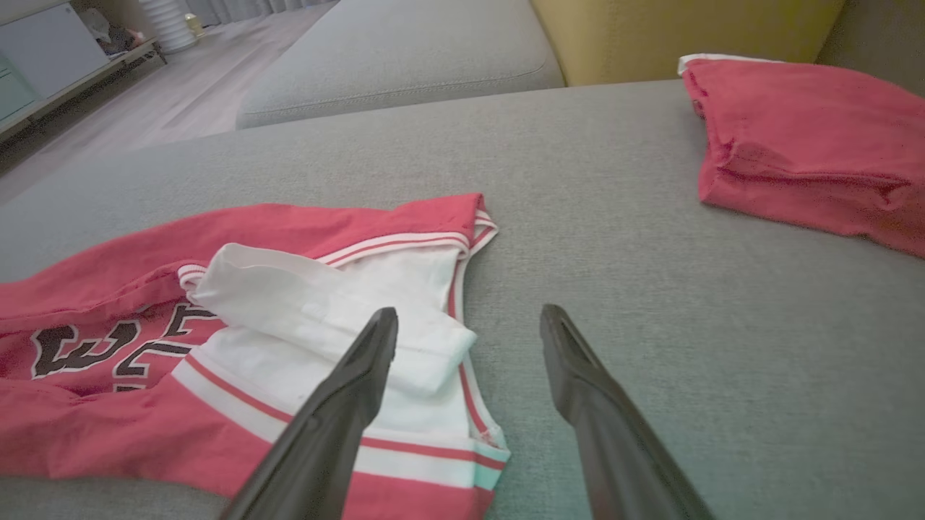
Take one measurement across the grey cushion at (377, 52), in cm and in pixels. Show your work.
Physical span: about 50.1 cm
Endpoints: (269, 67), (542, 31)
Apparent span = sqrt((542 - 269)^2 + (67 - 31)^2) = 275 px
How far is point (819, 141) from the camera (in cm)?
19.4
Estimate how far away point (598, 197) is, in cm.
23.3
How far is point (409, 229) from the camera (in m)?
0.205
